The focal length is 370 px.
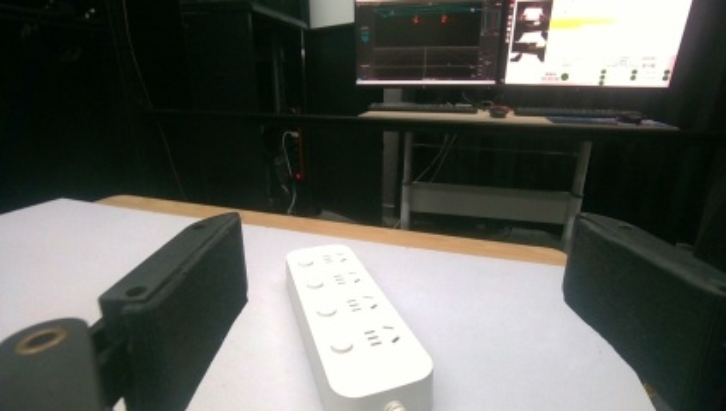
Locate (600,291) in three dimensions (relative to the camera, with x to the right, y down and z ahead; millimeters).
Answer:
(53, 19, 82)

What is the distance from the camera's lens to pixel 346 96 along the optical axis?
2.20 metres

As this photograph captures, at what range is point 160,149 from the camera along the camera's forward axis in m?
1.47

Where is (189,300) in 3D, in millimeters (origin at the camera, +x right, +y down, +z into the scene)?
(-31, 17, 67)

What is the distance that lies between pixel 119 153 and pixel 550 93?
1835 mm

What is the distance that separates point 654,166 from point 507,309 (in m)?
2.24

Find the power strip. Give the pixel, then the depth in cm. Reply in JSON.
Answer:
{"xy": [355, 334], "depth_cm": 26.3}

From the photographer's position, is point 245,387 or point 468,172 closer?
point 245,387

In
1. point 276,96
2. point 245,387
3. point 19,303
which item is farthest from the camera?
point 276,96

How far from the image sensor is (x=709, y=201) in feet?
3.54

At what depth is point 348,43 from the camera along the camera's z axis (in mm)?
2104

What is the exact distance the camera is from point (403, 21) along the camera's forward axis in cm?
164.8

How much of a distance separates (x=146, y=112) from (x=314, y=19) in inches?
50.69

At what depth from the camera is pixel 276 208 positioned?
2.11 meters

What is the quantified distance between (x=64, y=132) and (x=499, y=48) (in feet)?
5.49

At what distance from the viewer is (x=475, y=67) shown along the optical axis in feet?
5.40

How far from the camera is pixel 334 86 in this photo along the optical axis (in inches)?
87.20

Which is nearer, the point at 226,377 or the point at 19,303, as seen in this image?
the point at 226,377
